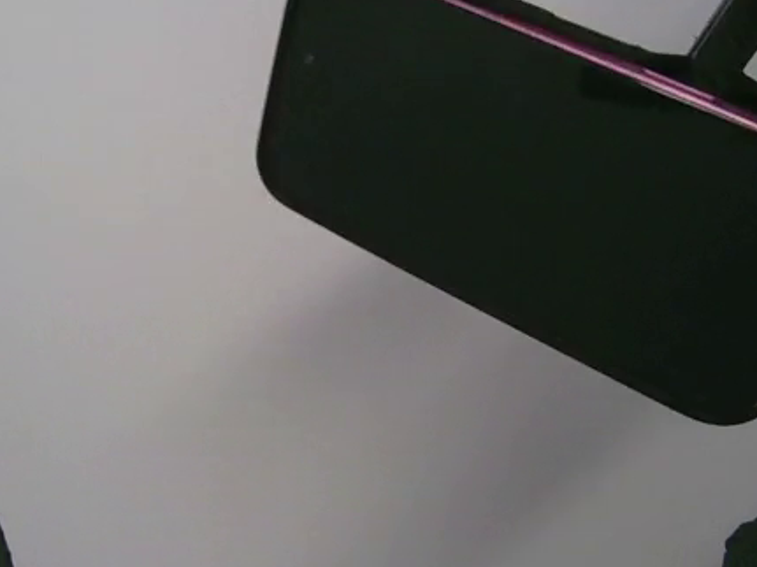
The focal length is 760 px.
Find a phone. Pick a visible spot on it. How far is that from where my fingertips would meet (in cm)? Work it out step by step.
Where the fingertips would meet: at (363, 560), depth ≈ 9.5 cm
Phone: at (648, 227), depth ≈ 17.9 cm
Ahead = object depth − fingertip depth = 17.9 − 9.5 = 8.4 cm
Right of the fingertips ≈ 6.9 cm
Down from the fingertips ≈ -4.8 cm
Total distance = √(ahead² + right² + down²) = √(8.4² + 6.9² + (-4.8)²) = 11.9 cm
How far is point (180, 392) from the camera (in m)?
0.47
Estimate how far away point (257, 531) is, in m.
0.49
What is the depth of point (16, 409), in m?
0.45
